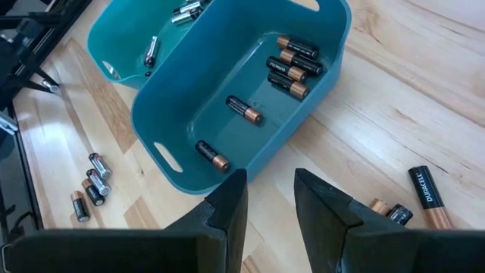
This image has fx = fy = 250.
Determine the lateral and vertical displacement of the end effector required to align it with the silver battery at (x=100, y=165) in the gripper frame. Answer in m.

Left 0.224 m; down 0.105 m.

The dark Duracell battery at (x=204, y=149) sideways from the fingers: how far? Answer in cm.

Left 5.8 cm.

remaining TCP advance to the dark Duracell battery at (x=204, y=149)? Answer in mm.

165 mm.

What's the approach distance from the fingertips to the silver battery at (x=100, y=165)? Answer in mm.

225 mm.

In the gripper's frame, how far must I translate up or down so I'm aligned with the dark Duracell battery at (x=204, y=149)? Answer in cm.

Down 5.3 cm.

